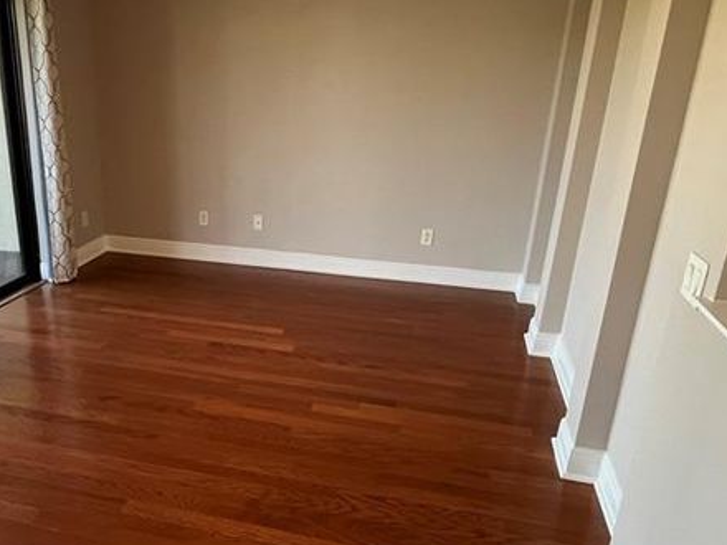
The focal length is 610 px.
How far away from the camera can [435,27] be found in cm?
433

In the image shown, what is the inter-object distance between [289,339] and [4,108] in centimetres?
252

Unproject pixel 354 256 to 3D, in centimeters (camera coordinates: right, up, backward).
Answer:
(-14, 11, -491)

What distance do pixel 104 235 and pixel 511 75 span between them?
134 inches

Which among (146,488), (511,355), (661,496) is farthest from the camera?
(511,355)

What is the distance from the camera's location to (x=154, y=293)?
4243 mm

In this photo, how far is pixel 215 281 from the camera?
4.57 metres

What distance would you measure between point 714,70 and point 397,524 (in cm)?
180

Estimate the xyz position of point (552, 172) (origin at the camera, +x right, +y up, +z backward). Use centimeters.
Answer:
(116, 64, -432)

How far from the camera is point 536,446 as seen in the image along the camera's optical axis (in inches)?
115

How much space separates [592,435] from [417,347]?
4.25ft

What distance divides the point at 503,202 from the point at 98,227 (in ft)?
10.6

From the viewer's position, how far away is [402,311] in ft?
14.2

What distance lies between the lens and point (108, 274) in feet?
14.8

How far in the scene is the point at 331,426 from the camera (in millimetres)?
2867

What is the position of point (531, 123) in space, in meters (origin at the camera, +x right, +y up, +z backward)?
(1.07, 1.01, -4.49)

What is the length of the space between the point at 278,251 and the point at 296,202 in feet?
1.45

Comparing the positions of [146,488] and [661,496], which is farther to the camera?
[146,488]

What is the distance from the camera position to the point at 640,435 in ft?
6.52

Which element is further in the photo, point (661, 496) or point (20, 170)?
point (20, 170)

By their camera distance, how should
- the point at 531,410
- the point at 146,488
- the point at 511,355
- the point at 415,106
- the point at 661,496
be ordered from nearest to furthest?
the point at 661,496 < the point at 146,488 < the point at 531,410 < the point at 511,355 < the point at 415,106

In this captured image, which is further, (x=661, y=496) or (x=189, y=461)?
(x=189, y=461)

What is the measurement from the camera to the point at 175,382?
3094mm
